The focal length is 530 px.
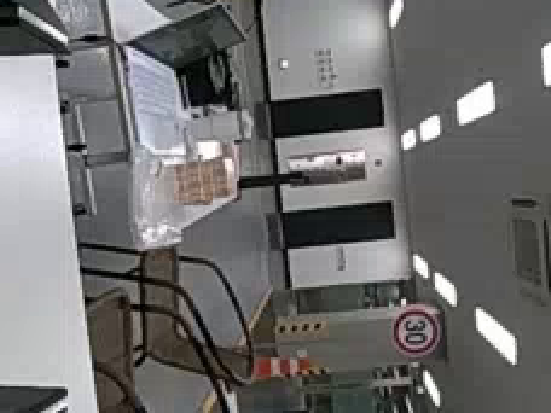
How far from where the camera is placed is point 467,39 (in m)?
5.389

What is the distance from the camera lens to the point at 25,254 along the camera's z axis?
54.2 centimetres

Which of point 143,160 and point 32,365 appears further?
point 143,160

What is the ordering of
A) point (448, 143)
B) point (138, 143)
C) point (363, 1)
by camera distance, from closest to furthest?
point (138, 143), point (448, 143), point (363, 1)

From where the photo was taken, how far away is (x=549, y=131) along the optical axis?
11.784ft

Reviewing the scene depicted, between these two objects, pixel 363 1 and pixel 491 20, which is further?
pixel 363 1

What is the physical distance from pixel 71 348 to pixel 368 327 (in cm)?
772.9

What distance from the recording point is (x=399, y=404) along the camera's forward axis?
10733 millimetres

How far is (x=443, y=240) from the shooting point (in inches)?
290.78

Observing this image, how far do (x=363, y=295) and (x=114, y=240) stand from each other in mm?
8234

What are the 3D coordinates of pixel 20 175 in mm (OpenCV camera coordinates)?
(-261, -32, 554)

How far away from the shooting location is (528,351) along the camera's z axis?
442.8 cm

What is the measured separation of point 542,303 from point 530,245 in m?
0.466

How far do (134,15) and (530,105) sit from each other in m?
3.507

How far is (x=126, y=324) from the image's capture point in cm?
166.9

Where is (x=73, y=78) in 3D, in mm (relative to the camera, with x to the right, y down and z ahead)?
(-957, -609, 2568)

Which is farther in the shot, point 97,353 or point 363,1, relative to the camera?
point 363,1

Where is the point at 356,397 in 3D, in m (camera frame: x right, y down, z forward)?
(1.705, 4.017, 10.841)

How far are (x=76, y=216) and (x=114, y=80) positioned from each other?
138.7 centimetres

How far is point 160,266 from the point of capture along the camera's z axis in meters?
2.051

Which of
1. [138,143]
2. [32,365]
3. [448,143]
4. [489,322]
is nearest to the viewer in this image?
[32,365]

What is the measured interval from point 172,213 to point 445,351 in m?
7.528

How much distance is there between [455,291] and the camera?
6.887 m
